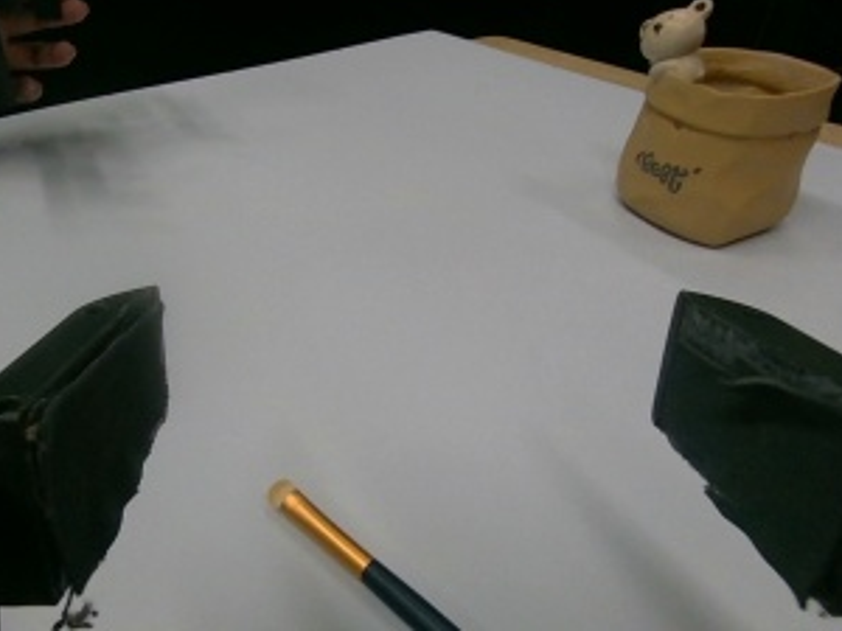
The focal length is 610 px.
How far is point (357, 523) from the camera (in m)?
0.19
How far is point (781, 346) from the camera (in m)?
0.07
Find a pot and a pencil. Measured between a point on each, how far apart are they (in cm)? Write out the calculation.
Pot: pixel (725, 138), depth ≈ 27.5 cm
Pencil: pixel (352, 553), depth ≈ 17.5 cm
Offset across the image ≈ 22.3 cm
Depth offset = 27.5 − 17.5 = 10.0 cm
Distance = √(offset across the image² + depth offset²) = √(22.3² + 10.0²) = 24.4 cm
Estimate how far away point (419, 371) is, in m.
0.25
